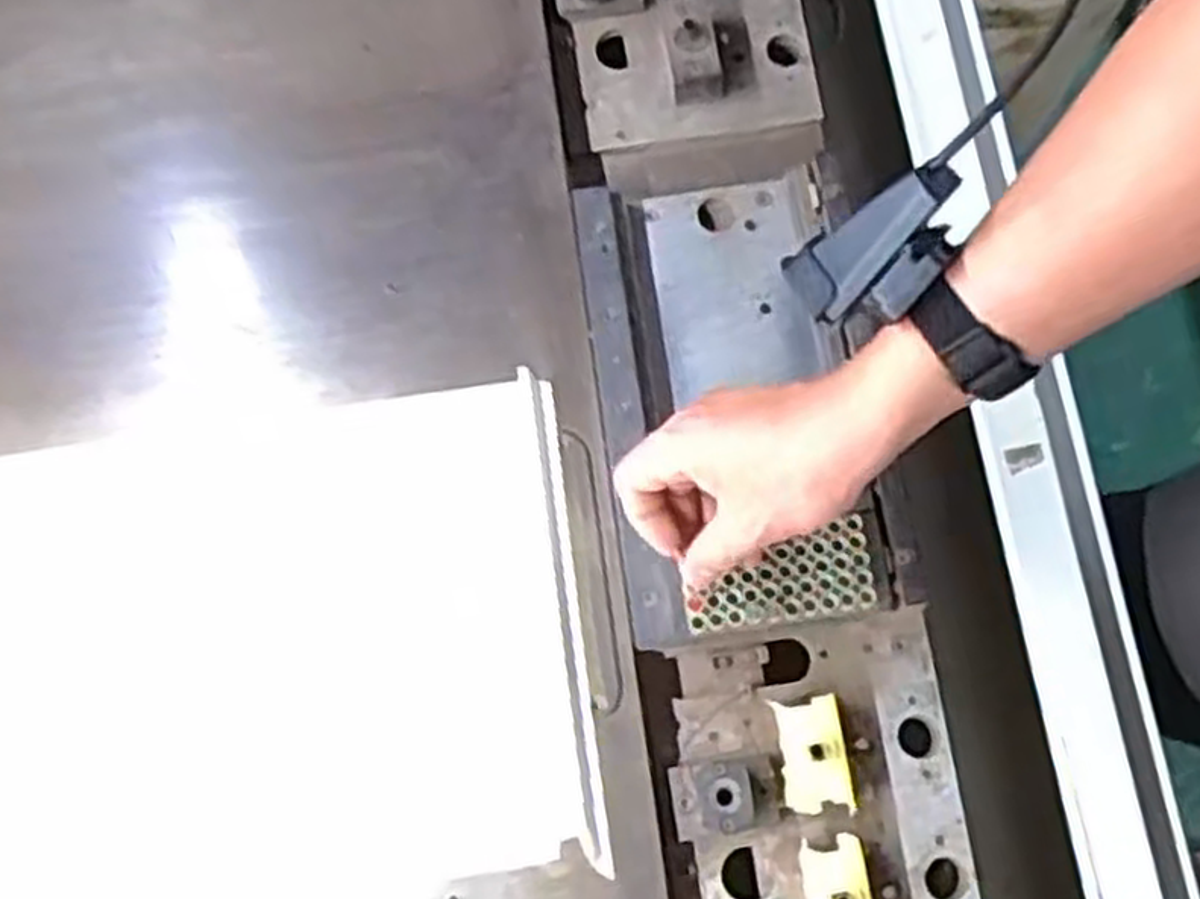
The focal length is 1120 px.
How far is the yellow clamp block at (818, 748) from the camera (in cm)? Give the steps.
Edge pixels: (802, 701), (819, 816)
Actual span ≈ 6.1 cm
Span in the image = √((819 - 802)² + (816 - 701)²) = 116 px
Depth = focal length · actual span / span in the image = 1120 · 6.1 / 116 = 58.9 cm
